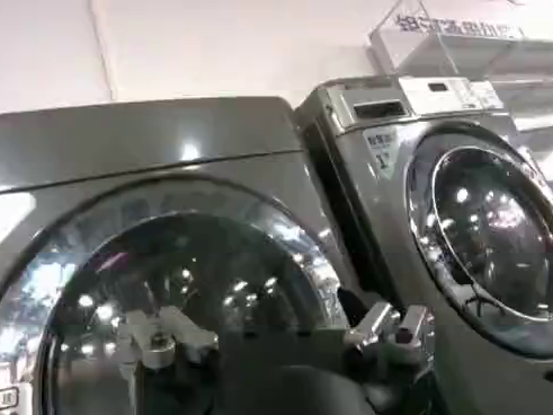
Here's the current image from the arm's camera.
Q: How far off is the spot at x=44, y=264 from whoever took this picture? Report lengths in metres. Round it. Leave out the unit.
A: 0.52
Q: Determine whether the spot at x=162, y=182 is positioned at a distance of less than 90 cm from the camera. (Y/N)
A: Y
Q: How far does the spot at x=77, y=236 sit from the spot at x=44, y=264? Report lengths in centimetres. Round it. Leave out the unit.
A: 6
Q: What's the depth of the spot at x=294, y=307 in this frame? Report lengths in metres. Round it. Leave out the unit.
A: 0.66
